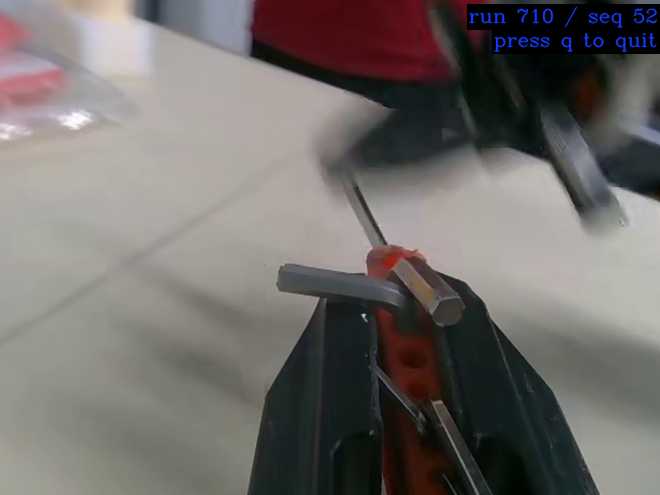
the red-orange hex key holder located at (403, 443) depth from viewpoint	6.5 cm.
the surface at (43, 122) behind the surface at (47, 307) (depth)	11.4 cm.
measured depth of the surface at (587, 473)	5.7 cm.
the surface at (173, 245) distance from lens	28.3 cm.
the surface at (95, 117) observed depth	37.4 cm.
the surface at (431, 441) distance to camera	6.4 cm.
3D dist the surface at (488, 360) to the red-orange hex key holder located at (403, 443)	1.7 cm.
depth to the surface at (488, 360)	6.8 cm.
